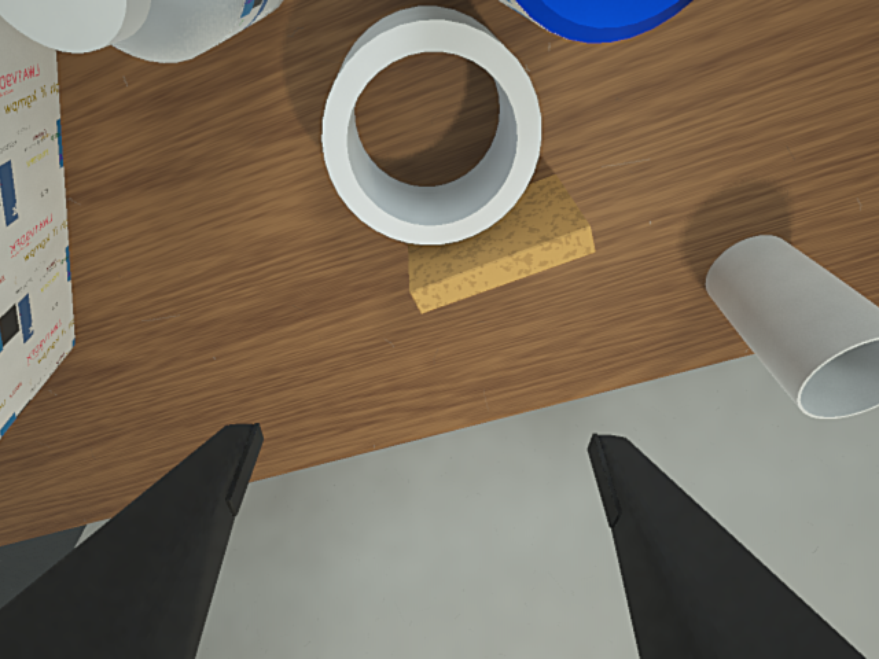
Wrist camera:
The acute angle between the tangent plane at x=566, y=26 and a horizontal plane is 44°.
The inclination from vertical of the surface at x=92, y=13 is 90°.
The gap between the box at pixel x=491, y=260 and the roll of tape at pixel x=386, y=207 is 0.008 meters.
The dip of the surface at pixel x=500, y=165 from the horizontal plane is 90°.
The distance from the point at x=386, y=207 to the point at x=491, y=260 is 0.058 meters.
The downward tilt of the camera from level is 51°.
